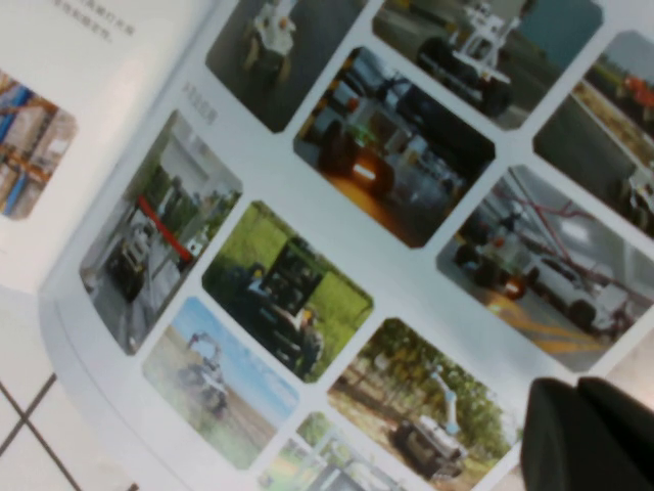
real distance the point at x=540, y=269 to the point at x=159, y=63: 12.4 centimetres
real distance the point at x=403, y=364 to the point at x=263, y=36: 8.9 centimetres
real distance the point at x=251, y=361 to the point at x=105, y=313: 5.1 centimetres
